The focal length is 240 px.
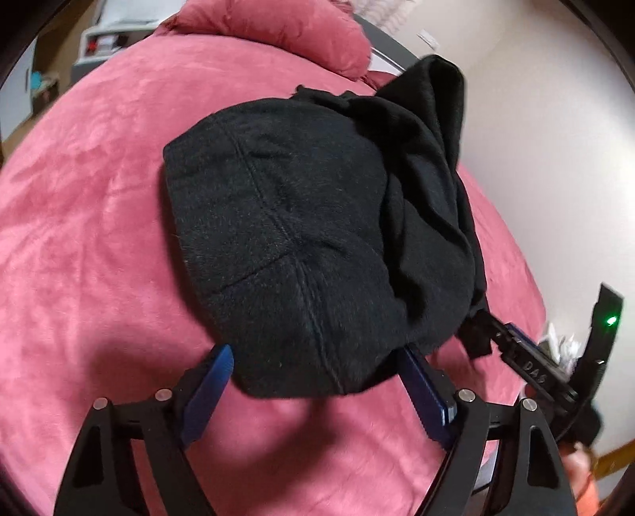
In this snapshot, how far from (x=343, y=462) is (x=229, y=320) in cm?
12.4

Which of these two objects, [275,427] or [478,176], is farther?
[478,176]

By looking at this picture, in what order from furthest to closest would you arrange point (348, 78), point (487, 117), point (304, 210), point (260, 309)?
1. point (487, 117)
2. point (348, 78)
3. point (304, 210)
4. point (260, 309)

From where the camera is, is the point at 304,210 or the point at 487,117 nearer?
the point at 304,210

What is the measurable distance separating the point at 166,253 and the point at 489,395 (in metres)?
0.401

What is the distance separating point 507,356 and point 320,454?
0.497 ft

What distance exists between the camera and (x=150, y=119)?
186 mm

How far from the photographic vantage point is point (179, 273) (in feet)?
0.474

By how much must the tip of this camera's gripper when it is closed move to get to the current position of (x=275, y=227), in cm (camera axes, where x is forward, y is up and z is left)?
(0.1, 6.1, 2.2)

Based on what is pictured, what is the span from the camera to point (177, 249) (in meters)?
0.151

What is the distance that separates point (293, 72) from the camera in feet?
1.587

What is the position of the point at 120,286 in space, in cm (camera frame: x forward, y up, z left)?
(11.8, -0.7, 12.5)

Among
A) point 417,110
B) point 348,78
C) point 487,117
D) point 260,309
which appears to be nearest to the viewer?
point 260,309

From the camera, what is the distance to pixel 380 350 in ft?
0.397

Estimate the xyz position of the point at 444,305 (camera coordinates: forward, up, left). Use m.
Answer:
(0.151, -0.021, -0.087)

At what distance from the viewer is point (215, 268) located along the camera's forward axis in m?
0.118

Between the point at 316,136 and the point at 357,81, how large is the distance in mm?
1093

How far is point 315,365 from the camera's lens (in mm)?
115

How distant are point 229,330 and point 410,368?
8.9 centimetres

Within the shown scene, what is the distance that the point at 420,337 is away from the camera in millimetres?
133

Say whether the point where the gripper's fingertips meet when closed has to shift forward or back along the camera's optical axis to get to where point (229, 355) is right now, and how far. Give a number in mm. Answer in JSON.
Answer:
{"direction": "back", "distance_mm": 22}

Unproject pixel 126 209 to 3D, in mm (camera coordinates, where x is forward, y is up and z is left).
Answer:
(139, 50, 144)

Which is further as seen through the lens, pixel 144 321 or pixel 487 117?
pixel 487 117

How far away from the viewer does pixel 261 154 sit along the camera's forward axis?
145 millimetres

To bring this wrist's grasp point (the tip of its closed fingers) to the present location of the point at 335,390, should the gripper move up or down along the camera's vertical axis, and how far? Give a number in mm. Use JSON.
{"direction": "down", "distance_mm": 27}

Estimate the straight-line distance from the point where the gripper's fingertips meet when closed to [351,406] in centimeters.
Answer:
7.1

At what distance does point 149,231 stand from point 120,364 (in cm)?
9.4
